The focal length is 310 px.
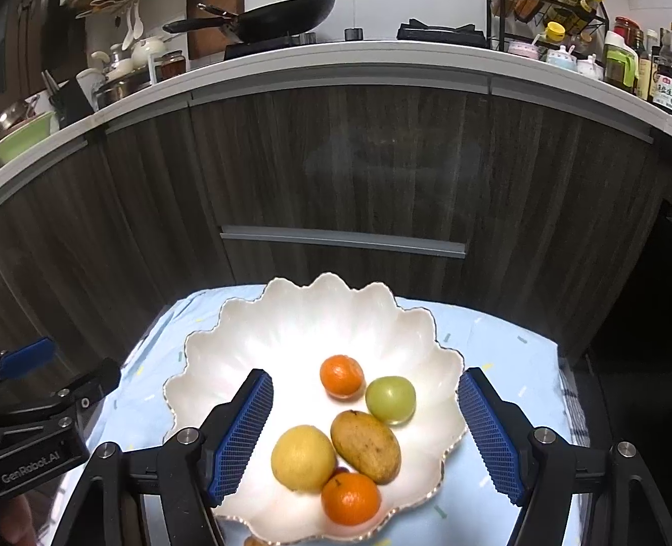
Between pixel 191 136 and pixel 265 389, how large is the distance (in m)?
0.668

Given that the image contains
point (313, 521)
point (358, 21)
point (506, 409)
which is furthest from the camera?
point (358, 21)

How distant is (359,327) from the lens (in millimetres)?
353

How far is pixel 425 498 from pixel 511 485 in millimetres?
151

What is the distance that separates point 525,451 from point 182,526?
0.085 metres

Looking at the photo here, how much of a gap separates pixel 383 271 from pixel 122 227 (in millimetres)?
801

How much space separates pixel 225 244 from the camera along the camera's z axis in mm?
773

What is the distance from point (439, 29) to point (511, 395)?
737 millimetres

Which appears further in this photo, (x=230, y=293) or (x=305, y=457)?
(x=230, y=293)

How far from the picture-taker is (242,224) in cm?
71.8

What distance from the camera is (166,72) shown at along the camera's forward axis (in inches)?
34.43

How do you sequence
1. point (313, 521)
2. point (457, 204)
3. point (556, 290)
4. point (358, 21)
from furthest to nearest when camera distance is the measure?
1. point (358, 21)
2. point (556, 290)
3. point (457, 204)
4. point (313, 521)

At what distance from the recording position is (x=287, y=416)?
296 mm

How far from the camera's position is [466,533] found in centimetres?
18.1

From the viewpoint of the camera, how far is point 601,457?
0.169ft

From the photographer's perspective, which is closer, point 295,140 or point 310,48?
point 310,48

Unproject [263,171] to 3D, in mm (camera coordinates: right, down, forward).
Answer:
(-154, -211, 615)

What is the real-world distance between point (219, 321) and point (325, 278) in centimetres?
13.2

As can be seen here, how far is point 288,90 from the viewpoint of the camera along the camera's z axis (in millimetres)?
494

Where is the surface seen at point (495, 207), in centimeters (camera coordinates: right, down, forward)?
(29.9, -12.8, 52.8)

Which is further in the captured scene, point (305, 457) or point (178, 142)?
point (178, 142)

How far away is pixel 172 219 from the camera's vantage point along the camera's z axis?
0.764 meters

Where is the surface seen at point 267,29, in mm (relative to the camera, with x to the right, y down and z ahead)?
(-190, -615, 597)
